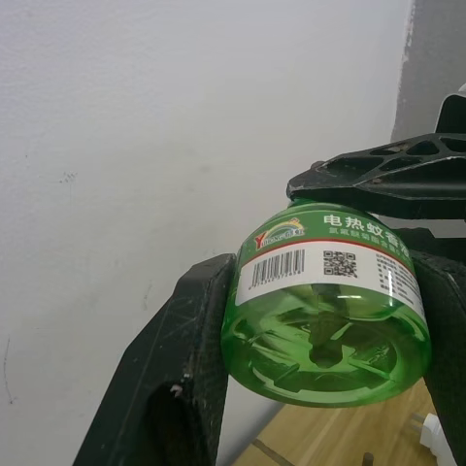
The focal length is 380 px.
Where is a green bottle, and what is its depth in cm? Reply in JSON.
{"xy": [324, 327], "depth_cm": 7.1}
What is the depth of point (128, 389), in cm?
5.8
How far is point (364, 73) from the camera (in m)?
0.435
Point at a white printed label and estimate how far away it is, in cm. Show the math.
Position in the image: (336, 262)
Edge pixels: (242, 269), (416, 283)
Size in the image = sqrt((416 - 242)**2 + (283 - 269)**2) = 175 px
True size ~ 3.5 cm
Distance from the camera = focal length * true size / size in the image = 380 * 3.5 / 175 = 7.6 cm
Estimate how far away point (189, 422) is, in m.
0.060
